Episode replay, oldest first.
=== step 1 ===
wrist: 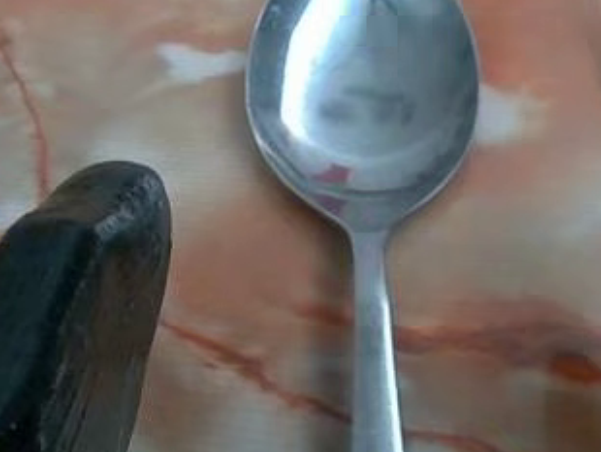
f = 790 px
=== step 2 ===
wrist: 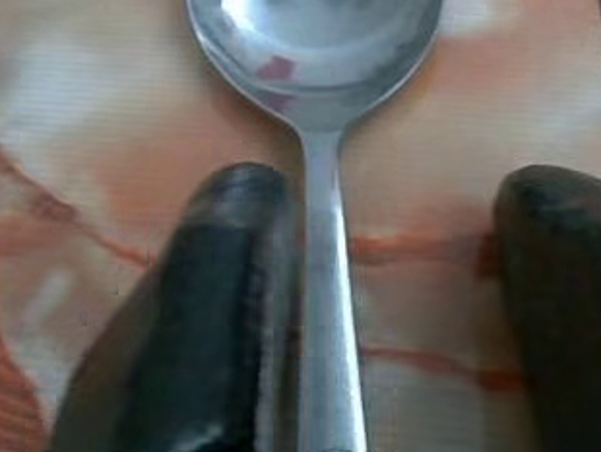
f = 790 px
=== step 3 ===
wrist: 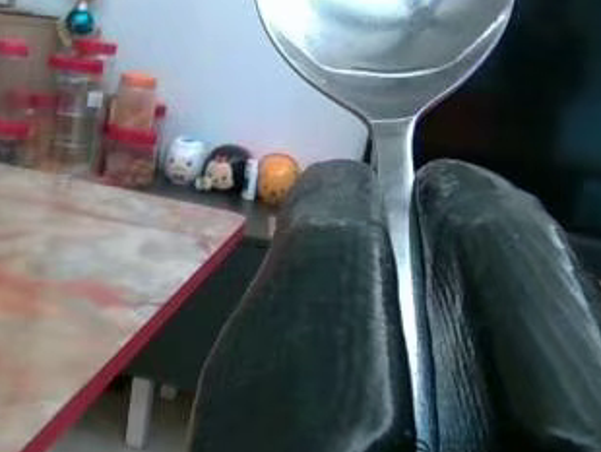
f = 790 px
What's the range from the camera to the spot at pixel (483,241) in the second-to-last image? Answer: Approximately 98 millimetres.
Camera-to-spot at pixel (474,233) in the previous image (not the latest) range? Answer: Approximately 99 millimetres.
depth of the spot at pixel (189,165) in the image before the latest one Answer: Approximately 106 millimetres.
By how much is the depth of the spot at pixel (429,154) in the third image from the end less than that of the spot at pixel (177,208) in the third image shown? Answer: 755 millimetres.
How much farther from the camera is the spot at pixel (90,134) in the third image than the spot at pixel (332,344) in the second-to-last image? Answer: 1356 millimetres.
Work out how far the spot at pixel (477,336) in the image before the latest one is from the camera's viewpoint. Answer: Approximately 92 millimetres.
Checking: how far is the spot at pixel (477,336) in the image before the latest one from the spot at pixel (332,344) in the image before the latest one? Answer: Approximately 19 millimetres.
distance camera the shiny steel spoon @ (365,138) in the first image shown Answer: Approximately 119 millimetres.
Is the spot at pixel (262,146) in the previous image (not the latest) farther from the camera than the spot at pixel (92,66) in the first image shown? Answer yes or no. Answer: No.
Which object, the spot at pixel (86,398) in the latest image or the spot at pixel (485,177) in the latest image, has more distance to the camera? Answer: The spot at pixel (86,398) in the latest image.
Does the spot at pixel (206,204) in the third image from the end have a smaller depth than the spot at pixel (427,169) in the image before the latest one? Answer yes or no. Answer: No.
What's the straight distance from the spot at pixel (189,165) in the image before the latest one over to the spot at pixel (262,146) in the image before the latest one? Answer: Approximately 10 millimetres.
